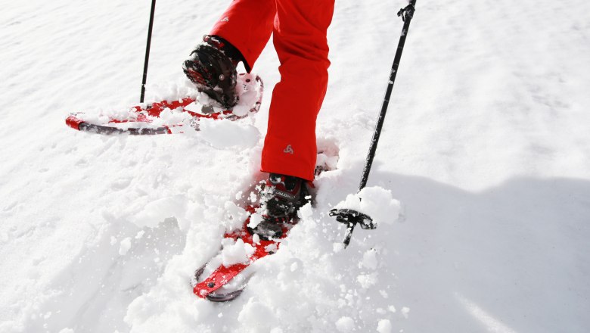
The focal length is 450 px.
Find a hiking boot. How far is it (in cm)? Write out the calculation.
Location: (215, 70)
Endpoints: (205, 35), (227, 109)
Size in the image = √((227 - 205)² + (109 - 35)²) = 77 px
Physical size ≈ 27.0 cm
Depth = focal length · physical size / size in the image = 450 · 27.0 / 77 = 157.8 cm
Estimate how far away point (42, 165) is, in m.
1.69
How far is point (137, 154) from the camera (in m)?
1.67
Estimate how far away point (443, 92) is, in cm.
175.3
